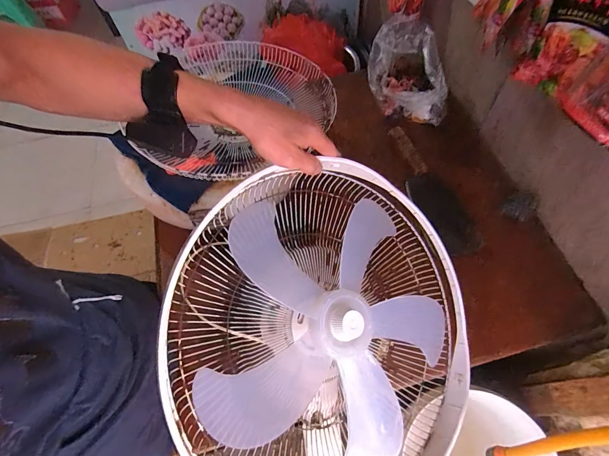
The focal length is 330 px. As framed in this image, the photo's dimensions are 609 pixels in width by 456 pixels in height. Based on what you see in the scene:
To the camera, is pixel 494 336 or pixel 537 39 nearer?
pixel 537 39

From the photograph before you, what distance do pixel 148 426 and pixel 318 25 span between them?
48.00 inches

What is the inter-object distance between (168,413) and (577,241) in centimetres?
76.2

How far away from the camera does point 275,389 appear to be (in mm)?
433

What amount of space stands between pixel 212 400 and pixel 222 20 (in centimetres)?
137.2

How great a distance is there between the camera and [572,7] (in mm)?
457

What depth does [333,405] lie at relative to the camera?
0.466m

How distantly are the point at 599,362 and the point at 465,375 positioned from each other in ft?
0.754

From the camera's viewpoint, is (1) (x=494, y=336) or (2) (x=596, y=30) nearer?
(2) (x=596, y=30)

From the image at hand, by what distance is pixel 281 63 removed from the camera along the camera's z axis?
82.0 centimetres

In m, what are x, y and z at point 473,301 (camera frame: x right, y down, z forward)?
(0.326, 0.140, 0.613)

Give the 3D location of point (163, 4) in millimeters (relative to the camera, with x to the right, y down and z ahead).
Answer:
(-507, -811, 1225)

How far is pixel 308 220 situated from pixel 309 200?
0.031m

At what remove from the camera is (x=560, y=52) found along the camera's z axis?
48.4 centimetres

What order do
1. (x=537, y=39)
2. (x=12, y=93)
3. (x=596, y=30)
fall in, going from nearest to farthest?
1. (x=12, y=93)
2. (x=596, y=30)
3. (x=537, y=39)

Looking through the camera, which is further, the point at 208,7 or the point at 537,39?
the point at 208,7

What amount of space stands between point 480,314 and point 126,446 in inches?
23.61

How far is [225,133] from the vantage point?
0.718 metres

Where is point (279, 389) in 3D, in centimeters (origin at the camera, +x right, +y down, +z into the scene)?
(-3.2, 21.8, 43.5)

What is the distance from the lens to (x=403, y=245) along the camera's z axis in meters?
0.570

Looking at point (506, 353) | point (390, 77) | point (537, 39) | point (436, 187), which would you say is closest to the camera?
point (537, 39)

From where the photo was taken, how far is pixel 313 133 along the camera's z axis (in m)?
0.390

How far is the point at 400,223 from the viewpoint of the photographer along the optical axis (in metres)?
0.556
